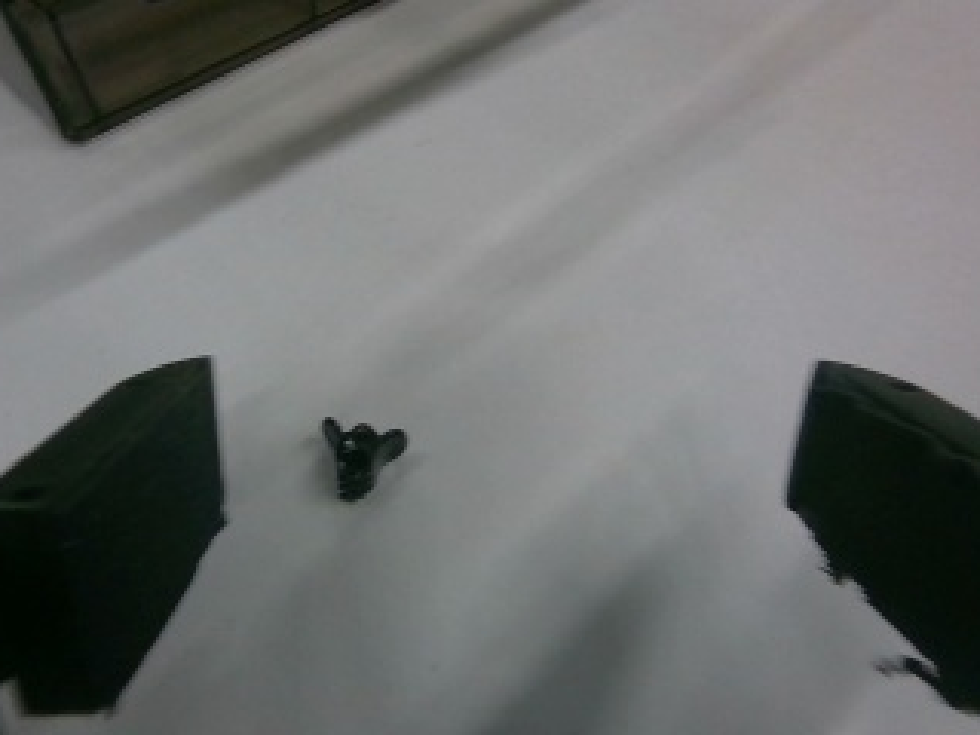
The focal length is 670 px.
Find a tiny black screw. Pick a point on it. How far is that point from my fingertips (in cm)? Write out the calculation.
Where the fingertips would meet: at (500, 412), depth: about 11.4 cm
Tiny black screw: at (359, 451), depth: about 12.4 cm
Forward = object depth - fingertip depth = 12.4 - 11.4 = 1.0 cm
Right of the fingertips: about -2.5 cm
Down from the fingertips: about 0.8 cm
Distance = sqrt(forward^2 + right^2 + down^2) = sqrt(1.0^2 + (-2.5)^2 + 0.8^2) = 2.8 cm
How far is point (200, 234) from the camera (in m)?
0.162
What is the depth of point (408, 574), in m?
0.120
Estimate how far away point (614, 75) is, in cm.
20.5
